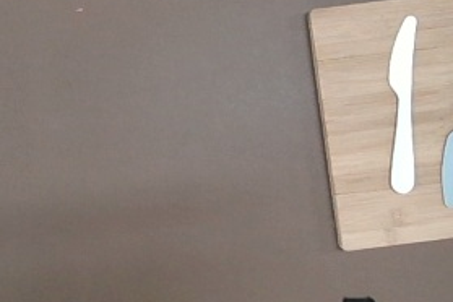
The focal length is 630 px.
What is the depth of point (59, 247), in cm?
62.0
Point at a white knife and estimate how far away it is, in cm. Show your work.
Pixel: (401, 164)
Edge pixels: (401, 194), (402, 21)
Size in pixels = √((402 - 401)² + (194 - 21)²) = 173 px
Real size ≈ 16.8 cm
Depth = focal length × real size / size in pixels = 630 × 16.8 / 173 = 61.2 cm
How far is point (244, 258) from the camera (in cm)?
61.8
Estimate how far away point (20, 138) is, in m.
0.629
